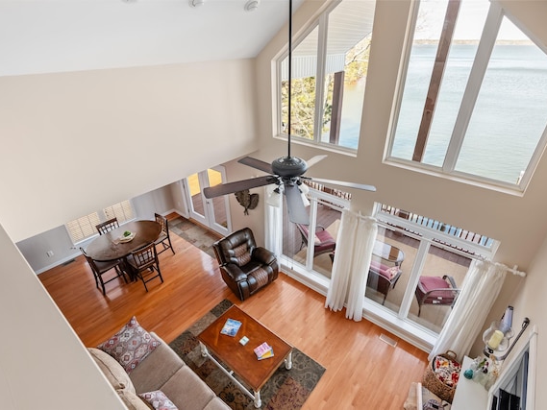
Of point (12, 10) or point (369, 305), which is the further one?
point (369, 305)

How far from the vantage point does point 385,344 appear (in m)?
4.61

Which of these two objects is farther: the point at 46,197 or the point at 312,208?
the point at 312,208

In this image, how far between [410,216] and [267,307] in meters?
2.97

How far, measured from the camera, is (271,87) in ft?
15.3

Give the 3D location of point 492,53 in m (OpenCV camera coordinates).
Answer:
(2.27, -1.57, 2.91)

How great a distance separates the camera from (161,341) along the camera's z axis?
160 inches

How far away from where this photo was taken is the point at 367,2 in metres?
3.52

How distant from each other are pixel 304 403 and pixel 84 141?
4.26 meters

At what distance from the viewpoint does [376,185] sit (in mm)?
4068

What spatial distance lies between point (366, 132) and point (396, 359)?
346 centimetres

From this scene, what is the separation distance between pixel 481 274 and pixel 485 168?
130 cm

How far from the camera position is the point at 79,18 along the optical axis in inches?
94.2

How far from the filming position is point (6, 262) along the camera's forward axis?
0.84m

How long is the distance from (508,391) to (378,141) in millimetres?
2926

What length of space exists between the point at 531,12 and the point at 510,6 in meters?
0.18

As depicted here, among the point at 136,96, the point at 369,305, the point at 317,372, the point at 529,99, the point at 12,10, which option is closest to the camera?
the point at 12,10

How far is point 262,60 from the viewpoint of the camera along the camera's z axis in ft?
15.1

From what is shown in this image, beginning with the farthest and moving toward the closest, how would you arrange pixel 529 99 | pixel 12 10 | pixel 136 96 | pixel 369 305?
pixel 369 305 > pixel 136 96 > pixel 529 99 > pixel 12 10

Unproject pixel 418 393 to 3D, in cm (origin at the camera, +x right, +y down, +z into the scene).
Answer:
(184, 239, 359)

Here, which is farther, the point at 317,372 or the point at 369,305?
the point at 369,305

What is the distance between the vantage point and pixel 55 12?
2.25 m

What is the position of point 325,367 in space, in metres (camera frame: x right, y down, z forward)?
(0.78, 2.43, 4.28)
